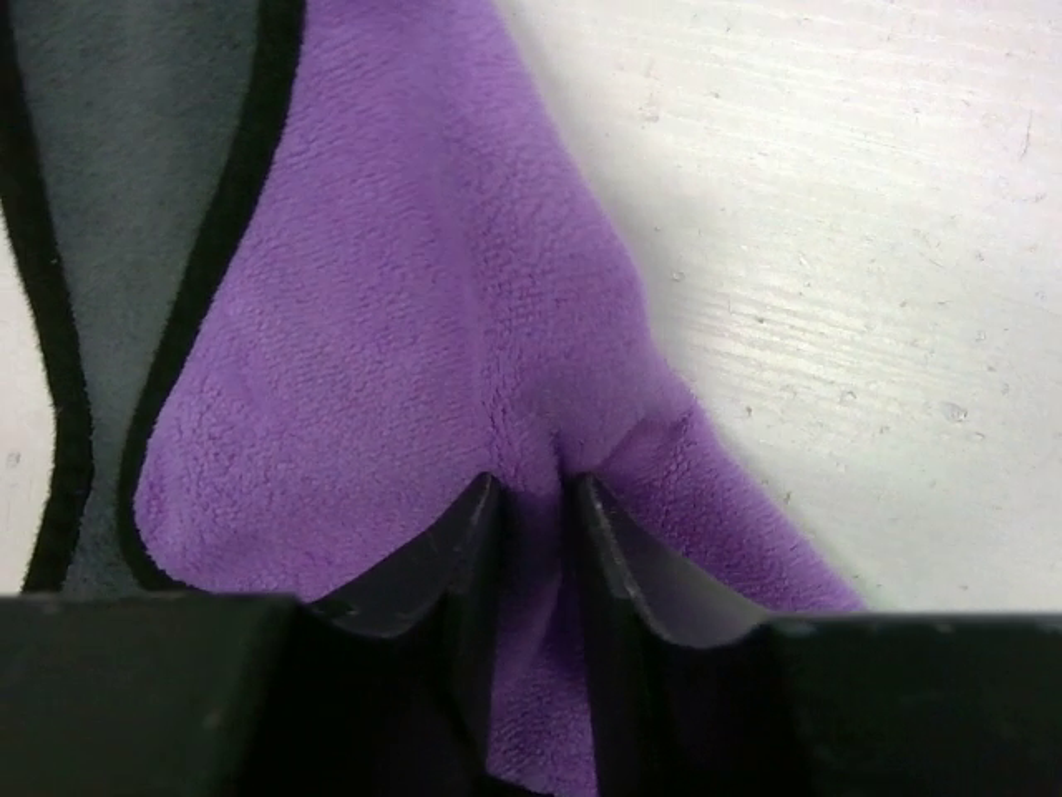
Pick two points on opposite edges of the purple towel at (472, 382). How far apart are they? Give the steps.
True span ≈ 12.8 cm
Edges: (167, 571), (638, 280)
Span in pixels = √((638 - 167)² + (571 - 280)²) = 554 px
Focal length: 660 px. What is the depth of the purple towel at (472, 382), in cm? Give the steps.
Distance from the camera = focal length × true span / span in pixels = 660 × 12.8 / 554 = 15.2 cm
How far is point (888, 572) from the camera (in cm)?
14.9
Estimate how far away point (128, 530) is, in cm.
15.6
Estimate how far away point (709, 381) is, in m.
0.148
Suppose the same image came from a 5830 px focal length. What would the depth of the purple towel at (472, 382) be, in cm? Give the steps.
Distance from the camera = focal length × true span / span in pixels = 5830 × 12.8 / 554 = 134.7 cm
